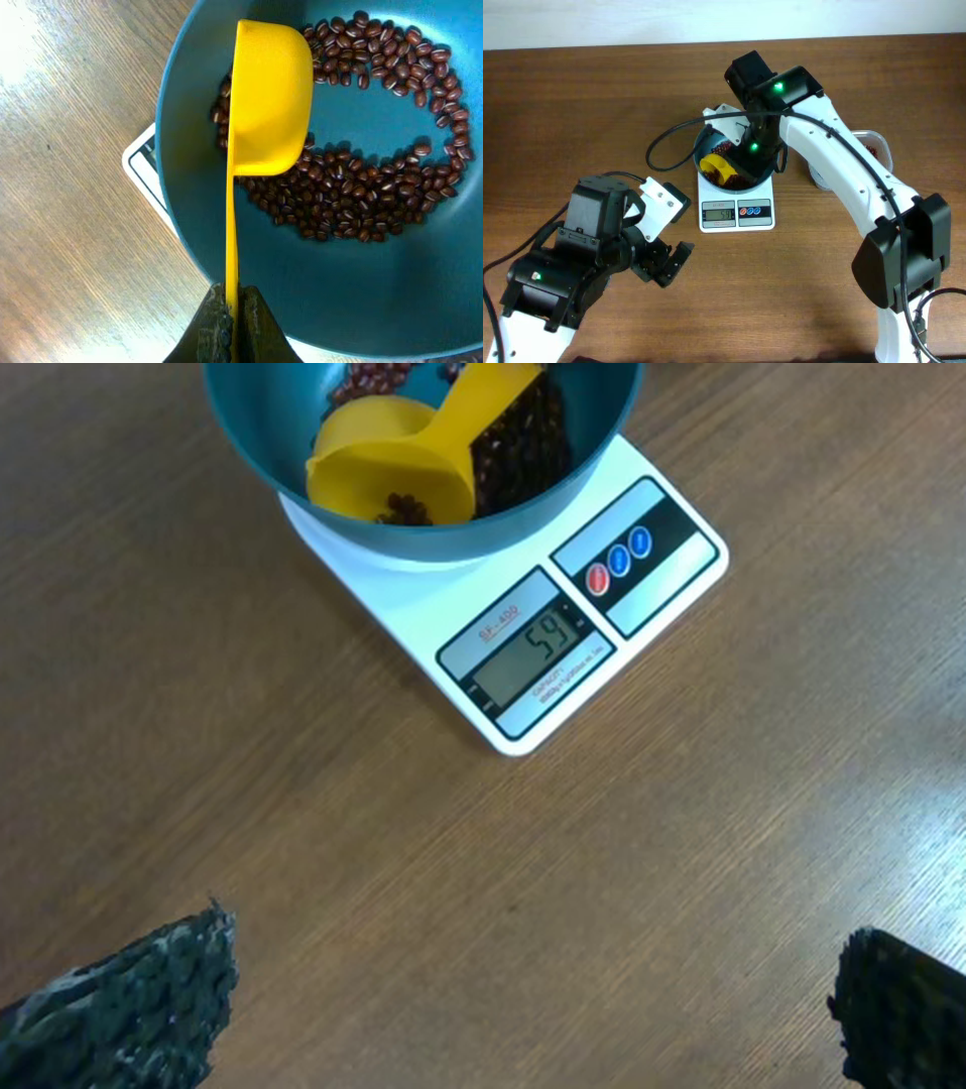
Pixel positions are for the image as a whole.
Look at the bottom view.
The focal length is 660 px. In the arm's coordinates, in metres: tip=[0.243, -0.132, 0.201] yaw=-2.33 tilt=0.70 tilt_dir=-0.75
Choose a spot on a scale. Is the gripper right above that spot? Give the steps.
Scale: at (565, 626)
Where the gripper would land: (547, 912)
Error right in the picture ≈ 0.009 m
Error up in the picture ≈ 0.133 m
Picture right, in the arm's axes = (cos(yaw), sin(yaw)) = (cos(-2.33), sin(-2.33)) = (-0.688, -0.725)
Picture up, in the arm's axes = (-sin(yaw), cos(yaw)) = (0.725, -0.688)
Move = error right × picture right + error up × picture up = 0.009 × (-0.688, -0.725) + 0.133 × (0.725, -0.688) = (0.090, -0.098) m
Goal = tip + move = (0.243, -0.132) + (0.090, -0.098) = (0.333, -0.230) m
Length of the move = √(0.090² + (-0.098)²) = 0.133 m
Lined up (within 0.02 m)? 0.133 ≥ 0.02, so no
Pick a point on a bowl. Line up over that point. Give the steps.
Bowl: at (462, 539)
Where the gripper would land: (547, 912)
Error right in the picture ≈ -0.032 m
Error up in the picture ≈ 0.138 m
Picture right, in the arm's axes = (cos(yaw), sin(yaw)) = (cos(-2.33), sin(-2.33)) = (-0.688, -0.725)
Picture up, in the arm's axes = (-sin(yaw), cos(yaw)) = (0.725, -0.688)
Move = error right × picture right + error up × picture up = -0.032 × (-0.688, -0.725) + 0.138 × (0.725, -0.688) = (0.122, -0.072) m
Goal = tip + move = (0.243, -0.132) + (0.122, -0.072) = (0.365, -0.204) m
Length of the move = √(0.122² + (-0.072)²) = 0.142 m
Lined up before the move (within 0.02 m)? 0.142 ≥ 0.02, so no
